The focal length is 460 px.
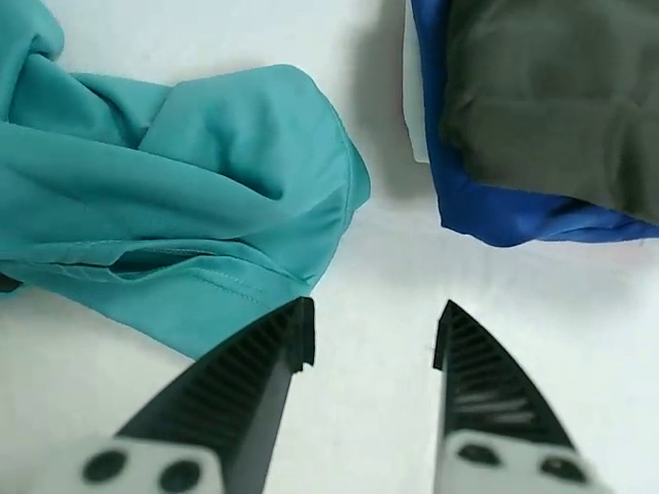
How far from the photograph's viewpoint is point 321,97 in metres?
0.210

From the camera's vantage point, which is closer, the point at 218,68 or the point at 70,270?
the point at 70,270

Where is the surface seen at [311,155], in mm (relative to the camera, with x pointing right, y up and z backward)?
(-12, 40, -203)

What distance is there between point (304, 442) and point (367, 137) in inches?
6.14

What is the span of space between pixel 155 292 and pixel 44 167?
0.220 feet

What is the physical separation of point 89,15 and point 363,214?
0.556 feet

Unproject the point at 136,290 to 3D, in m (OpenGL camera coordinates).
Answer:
(-0.089, -0.019, -0.204)

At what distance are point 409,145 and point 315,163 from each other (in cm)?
6.4

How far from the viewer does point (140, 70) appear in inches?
9.14

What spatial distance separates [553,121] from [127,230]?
177 millimetres

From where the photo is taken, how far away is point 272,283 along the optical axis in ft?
0.706

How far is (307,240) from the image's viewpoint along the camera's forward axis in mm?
217

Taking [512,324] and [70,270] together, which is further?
[512,324]

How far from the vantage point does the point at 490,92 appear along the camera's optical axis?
0.167 m

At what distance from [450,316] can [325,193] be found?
0.098 m

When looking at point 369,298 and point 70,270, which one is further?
point 369,298

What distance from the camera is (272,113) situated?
0.198 m

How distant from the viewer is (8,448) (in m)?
0.211

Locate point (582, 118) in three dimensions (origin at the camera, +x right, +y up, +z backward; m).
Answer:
(0.085, 0.045, -0.163)

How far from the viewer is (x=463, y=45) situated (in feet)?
0.584

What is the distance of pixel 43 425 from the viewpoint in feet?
0.701
